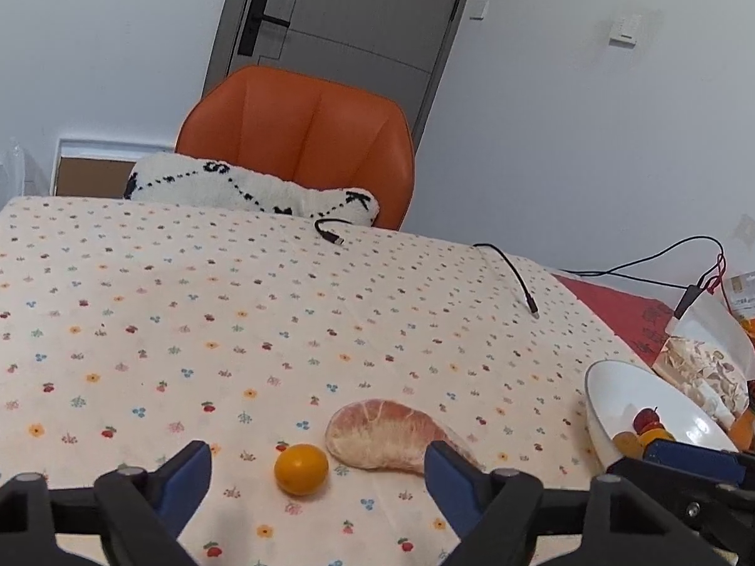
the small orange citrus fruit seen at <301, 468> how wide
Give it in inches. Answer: The small orange citrus fruit seen at <301, 468> measures 1.0 in across.
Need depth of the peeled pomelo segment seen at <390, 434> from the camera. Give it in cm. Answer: Relative to the camera, the peeled pomelo segment seen at <390, 434> sits at a depth of 23.7 cm.
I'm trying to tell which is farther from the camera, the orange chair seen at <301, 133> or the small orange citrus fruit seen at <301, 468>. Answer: Of the pair the orange chair seen at <301, 133> and the small orange citrus fruit seen at <301, 468>, the one farther out is the orange chair.
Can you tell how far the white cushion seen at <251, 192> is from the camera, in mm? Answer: The white cushion seen at <251, 192> is at a depth of 810 mm.
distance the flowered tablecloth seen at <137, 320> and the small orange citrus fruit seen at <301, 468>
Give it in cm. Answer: Measured in 3D, the distance from the flowered tablecloth seen at <137, 320> to the small orange citrus fruit seen at <301, 468> is 15.3 cm.
